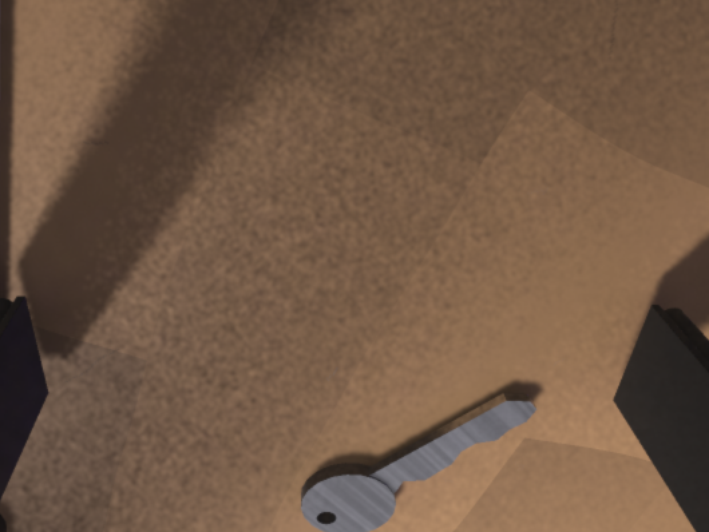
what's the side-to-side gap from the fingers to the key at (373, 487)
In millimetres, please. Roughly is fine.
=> Right: 9 millimetres.
